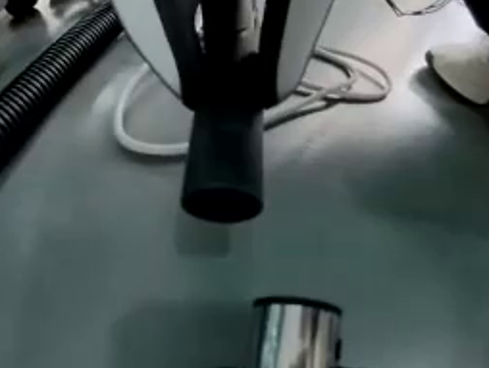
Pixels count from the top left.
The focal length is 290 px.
Hey, how wide's the black tube?
A) 0.013 m B) 0.059 m C) 0.124 m D) 0.028 m
Answer: D
